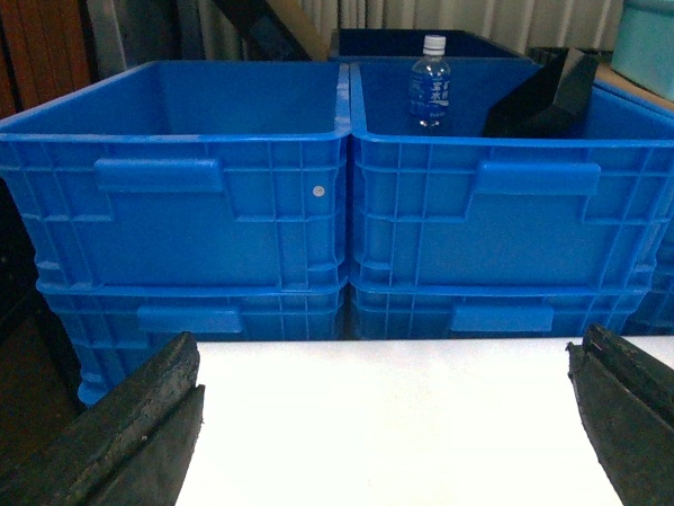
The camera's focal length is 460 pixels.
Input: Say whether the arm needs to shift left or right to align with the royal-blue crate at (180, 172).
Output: Left
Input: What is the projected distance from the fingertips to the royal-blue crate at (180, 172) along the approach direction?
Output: About 10.7 inches
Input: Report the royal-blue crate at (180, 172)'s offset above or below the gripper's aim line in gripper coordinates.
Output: Down by 2.5 inches
